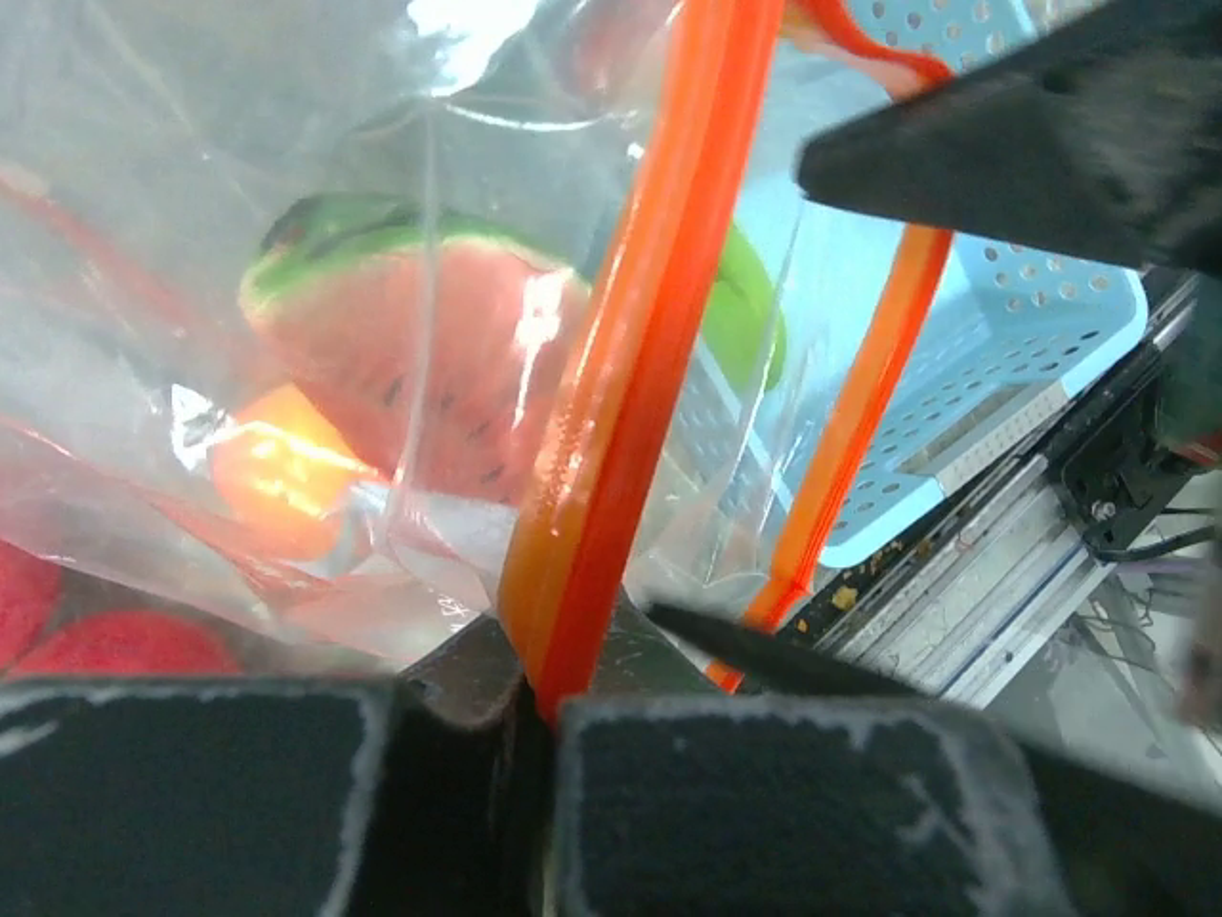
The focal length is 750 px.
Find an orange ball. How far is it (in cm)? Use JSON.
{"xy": [287, 469], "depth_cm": 29.8}
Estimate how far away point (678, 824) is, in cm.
3.2
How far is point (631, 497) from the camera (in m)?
0.083
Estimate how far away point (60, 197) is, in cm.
27.8
